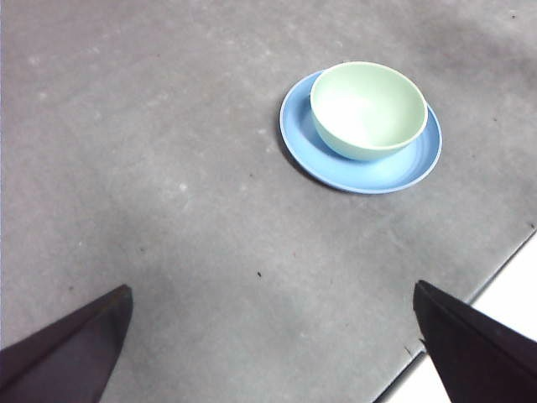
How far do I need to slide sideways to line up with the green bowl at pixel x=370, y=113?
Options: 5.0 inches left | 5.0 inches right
5.0 inches right
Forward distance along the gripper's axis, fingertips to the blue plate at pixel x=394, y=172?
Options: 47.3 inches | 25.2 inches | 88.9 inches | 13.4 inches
13.4 inches
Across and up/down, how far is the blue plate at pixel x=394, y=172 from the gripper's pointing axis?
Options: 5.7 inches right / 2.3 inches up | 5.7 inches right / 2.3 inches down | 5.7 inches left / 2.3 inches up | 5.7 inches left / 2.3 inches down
5.7 inches right / 2.3 inches down
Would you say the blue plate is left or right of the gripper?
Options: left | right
right
